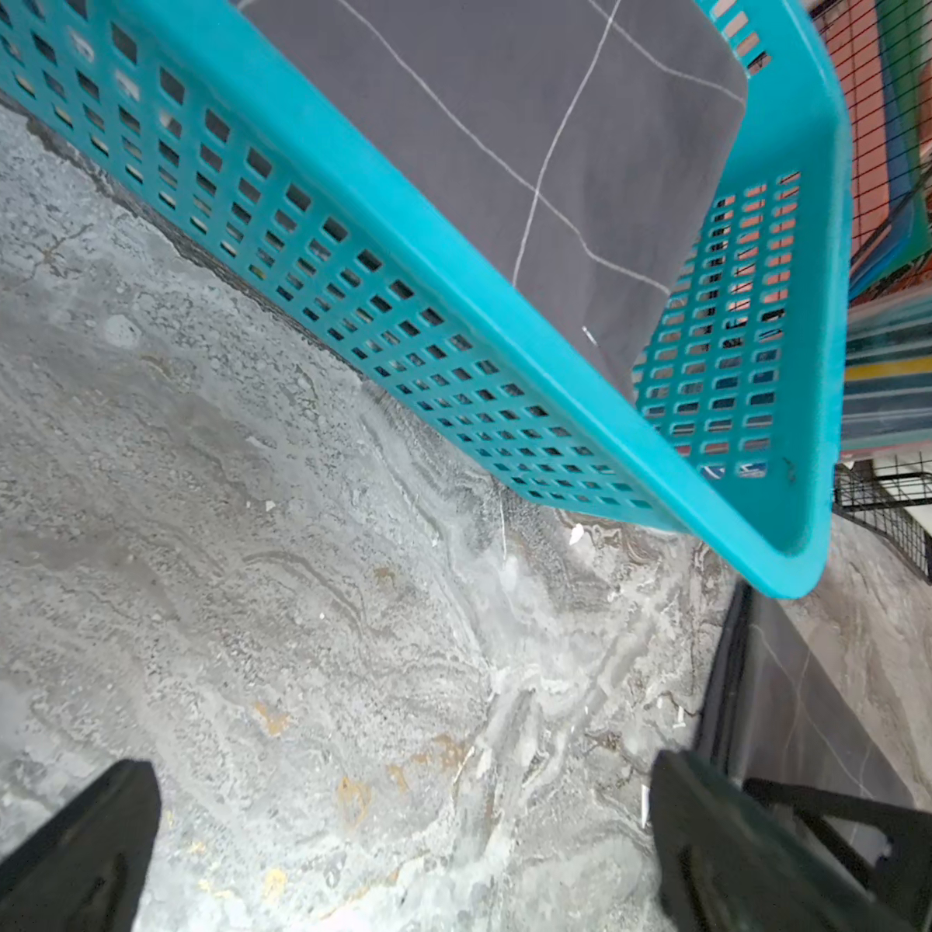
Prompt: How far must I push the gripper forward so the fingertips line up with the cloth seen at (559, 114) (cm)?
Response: About 16.2 cm.

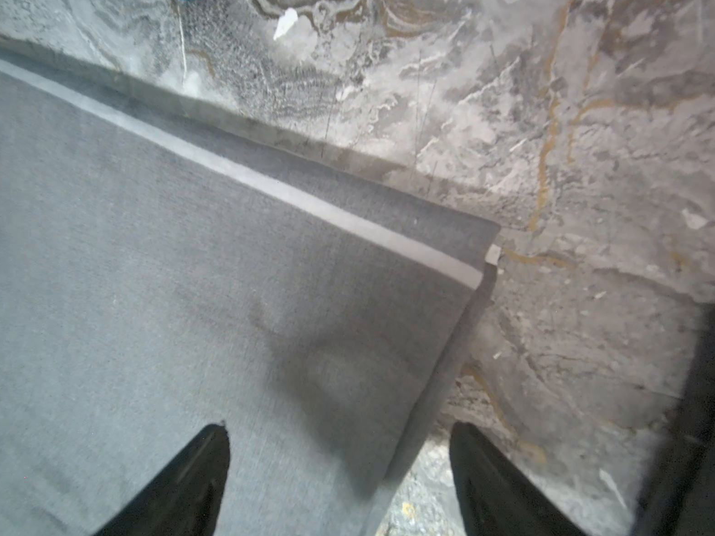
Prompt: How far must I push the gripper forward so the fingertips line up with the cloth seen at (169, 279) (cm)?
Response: About 4.8 cm.

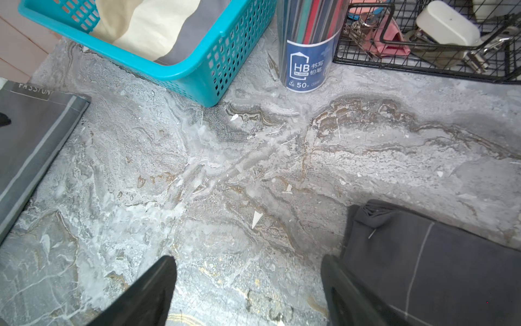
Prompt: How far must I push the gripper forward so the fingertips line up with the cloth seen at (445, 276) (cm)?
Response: About 3.4 cm.

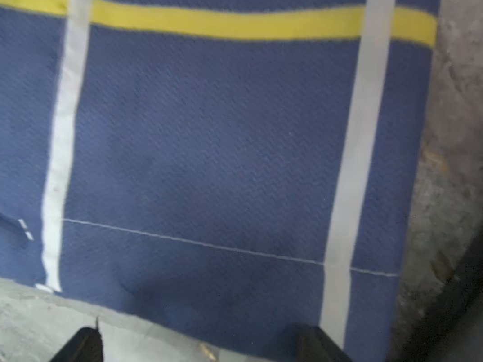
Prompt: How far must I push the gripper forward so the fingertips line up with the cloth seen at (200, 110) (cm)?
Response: About 3.5 cm.

